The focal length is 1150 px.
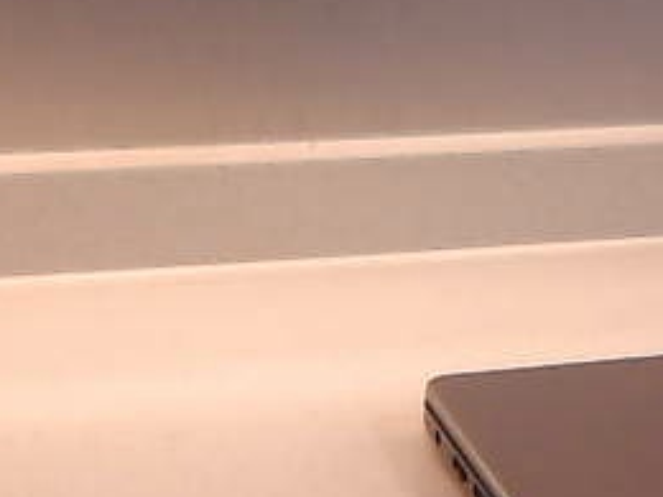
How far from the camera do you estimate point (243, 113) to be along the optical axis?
0.52 meters

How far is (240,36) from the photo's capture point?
0.51 m

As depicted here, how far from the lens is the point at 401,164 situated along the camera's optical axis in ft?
1.75

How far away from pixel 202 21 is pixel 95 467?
21.9 cm

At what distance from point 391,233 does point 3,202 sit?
0.577 ft

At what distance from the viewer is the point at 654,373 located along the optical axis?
0.39m

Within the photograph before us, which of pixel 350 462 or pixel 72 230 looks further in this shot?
pixel 72 230

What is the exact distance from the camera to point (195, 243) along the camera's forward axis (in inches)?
20.60

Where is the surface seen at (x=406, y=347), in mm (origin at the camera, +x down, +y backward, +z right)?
(39, -454, 30)

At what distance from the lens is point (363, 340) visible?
1.502 ft

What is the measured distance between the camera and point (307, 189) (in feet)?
1.73

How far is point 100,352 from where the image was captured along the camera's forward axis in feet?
1.45

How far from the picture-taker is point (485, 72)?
545 millimetres

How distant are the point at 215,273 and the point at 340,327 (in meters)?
0.08

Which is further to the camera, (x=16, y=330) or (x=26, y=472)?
(x=16, y=330)

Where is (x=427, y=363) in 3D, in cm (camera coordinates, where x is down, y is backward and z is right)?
(4.4, -44.2, 3.7)

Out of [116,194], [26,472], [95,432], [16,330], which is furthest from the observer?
[116,194]

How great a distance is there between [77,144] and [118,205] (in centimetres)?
3.2

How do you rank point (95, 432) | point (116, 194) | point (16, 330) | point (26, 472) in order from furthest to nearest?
1. point (116, 194)
2. point (16, 330)
3. point (95, 432)
4. point (26, 472)

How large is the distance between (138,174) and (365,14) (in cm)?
12.1

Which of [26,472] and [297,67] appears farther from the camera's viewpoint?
[297,67]

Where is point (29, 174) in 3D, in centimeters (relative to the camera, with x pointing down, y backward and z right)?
(-3.1, -49.5, -12.9)
